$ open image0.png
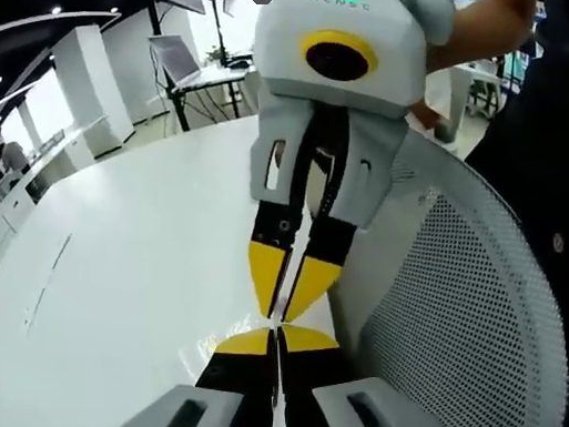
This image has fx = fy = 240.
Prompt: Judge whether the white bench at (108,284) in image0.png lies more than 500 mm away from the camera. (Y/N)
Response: N

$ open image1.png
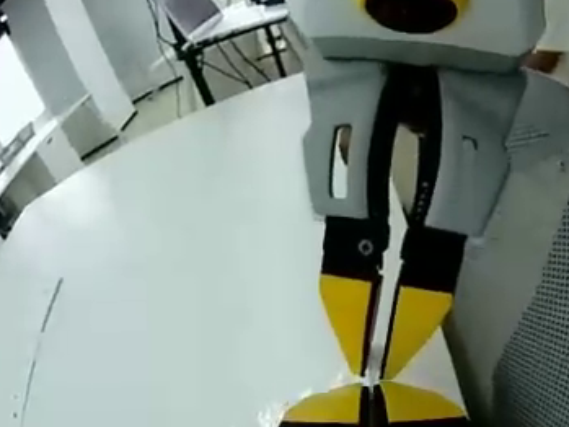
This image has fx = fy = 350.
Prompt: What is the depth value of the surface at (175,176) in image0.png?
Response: The camera is 506 mm from the surface at (175,176) in image0.png.

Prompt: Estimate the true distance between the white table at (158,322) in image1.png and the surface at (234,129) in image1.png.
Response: Around 393 mm, point to point.

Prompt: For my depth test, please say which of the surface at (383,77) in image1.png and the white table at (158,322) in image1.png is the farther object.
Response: The white table at (158,322) in image1.png is the farther one.

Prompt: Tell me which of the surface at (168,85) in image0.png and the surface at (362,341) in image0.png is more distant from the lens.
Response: The surface at (168,85) in image0.png is the more distant one.

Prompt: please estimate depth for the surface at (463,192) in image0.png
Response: Approximately 156 mm.

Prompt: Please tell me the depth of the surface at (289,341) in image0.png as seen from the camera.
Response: It's about 89 mm away.

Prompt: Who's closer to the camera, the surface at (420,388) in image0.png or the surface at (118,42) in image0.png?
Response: the surface at (420,388) in image0.png

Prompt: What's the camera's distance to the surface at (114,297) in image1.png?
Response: Maybe 426 mm.

